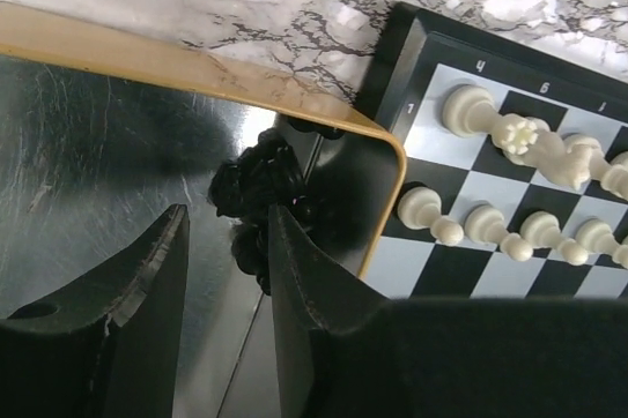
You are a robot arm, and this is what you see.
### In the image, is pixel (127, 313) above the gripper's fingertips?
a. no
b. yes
a

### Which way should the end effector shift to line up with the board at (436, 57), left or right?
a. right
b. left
a

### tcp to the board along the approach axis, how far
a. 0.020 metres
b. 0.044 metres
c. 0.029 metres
b

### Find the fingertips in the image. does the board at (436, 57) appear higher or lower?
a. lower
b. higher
b

